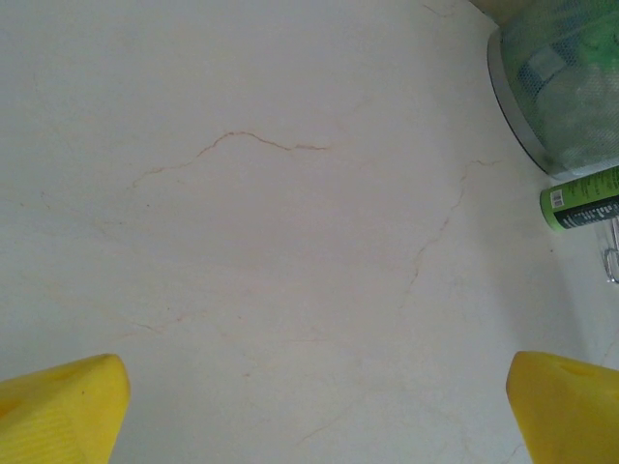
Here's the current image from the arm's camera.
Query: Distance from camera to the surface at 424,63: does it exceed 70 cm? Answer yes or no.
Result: No.
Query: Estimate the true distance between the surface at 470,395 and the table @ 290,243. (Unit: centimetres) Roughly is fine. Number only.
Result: 18
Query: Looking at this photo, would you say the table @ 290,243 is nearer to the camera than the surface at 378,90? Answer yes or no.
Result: Yes.
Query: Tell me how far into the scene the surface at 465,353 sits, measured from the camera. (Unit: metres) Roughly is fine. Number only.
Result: 0.28
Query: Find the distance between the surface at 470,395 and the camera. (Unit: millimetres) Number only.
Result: 269
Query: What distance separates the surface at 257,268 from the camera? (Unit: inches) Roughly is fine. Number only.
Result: 8
